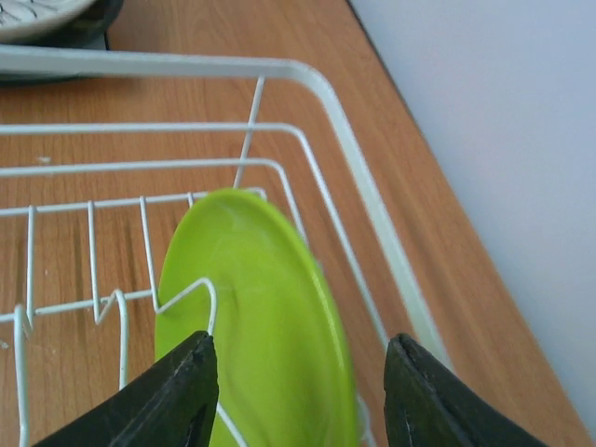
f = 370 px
(1) If you read the photo like a line of Hebrew text, does the dish rack at x=186, y=63 come before or after the middle?
Solution: after
(2) Which half of the photo could be discarded by mistake without losing the part of the dish rack at x=186, y=63, left or right?
Solution: right
